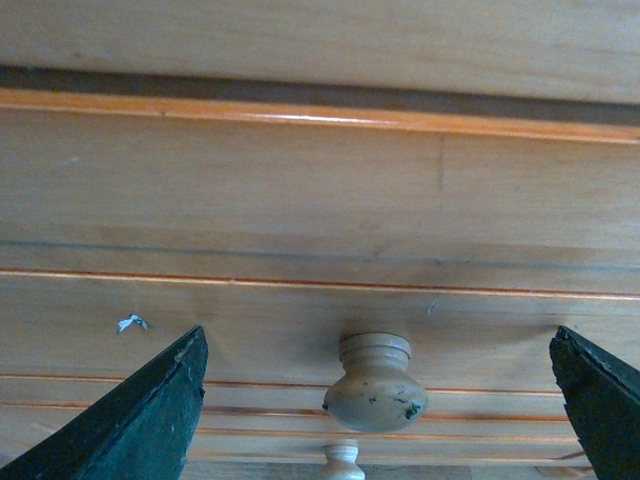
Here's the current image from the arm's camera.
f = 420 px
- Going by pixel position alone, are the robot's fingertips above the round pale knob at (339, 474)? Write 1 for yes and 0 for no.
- 1
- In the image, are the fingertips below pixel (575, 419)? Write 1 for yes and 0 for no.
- 0
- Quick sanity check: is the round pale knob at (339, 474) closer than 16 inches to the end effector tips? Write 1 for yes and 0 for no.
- 1
